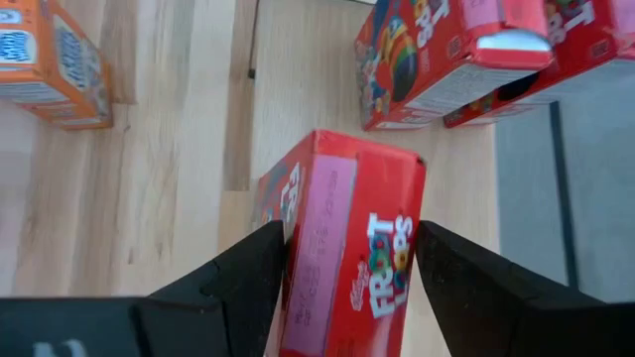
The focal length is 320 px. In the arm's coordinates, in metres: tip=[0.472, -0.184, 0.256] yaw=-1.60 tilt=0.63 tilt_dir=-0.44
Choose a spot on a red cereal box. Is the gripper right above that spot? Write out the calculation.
Red cereal box: at (342, 228)
Where the gripper would land: (352, 234)
Gap right in the image ≈ -0.010 m
Gap up in the image ≈ 0.001 m
Image right, in the arm's axes = (cos(yaw), sin(yaw)) = (cos(-1.60), sin(-1.60)) = (-0.029, -1.000)
Image up, in the arm's axes = (-sin(yaw), cos(yaw)) = (1.000, -0.029)
Move = gap right · image right + gap up · image up = -0.010 · (-0.029, -1.000) + 0.001 · (1.000, -0.029) = (0.001, 0.010) m
New position = tip + move = (0.472, -0.184) + (0.001, 0.010) = (0.473, -0.174) m
Length of the move = √(0.001² + 0.010²) = 0.010 m
Lined up (within 0.02 m)? 0.010 < 0.02, so yes
